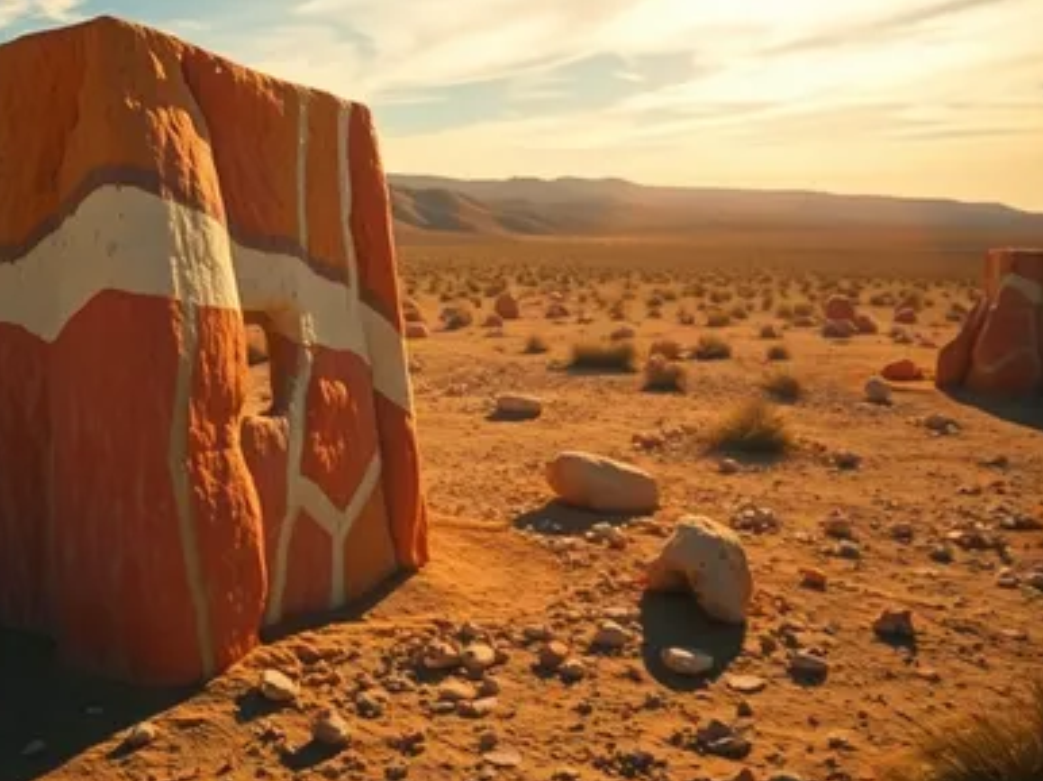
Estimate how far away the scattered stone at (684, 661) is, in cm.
434.8
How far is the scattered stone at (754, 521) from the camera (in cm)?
672.9
